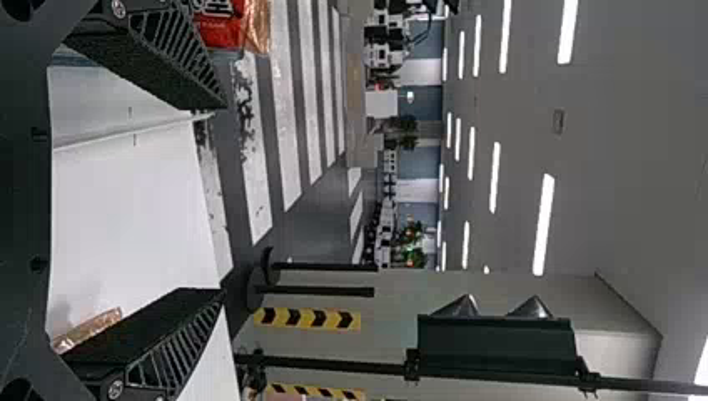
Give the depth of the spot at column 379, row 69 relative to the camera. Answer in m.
9.569 m
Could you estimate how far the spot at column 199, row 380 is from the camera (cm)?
63.3 cm
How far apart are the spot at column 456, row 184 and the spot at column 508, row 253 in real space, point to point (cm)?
518.2 cm
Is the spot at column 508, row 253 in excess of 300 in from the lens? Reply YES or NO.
NO
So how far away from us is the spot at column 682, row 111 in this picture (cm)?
209.4 cm
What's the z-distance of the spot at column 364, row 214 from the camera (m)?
9.787 m
